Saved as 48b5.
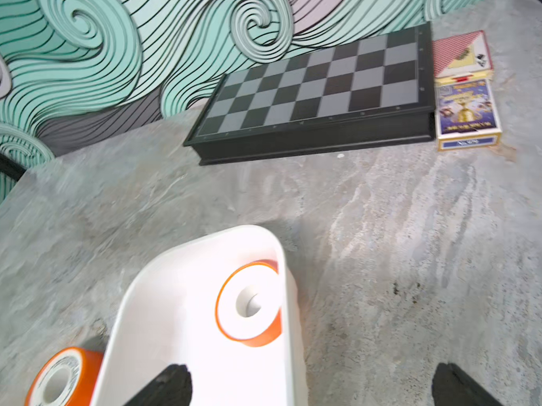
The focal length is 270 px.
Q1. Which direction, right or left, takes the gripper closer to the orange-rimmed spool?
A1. Left.

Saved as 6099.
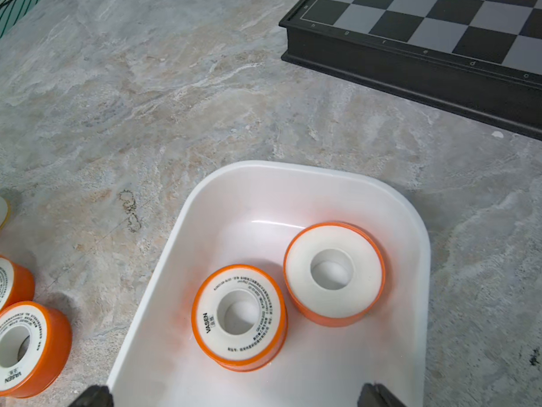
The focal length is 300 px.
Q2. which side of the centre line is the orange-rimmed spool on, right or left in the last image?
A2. Left.

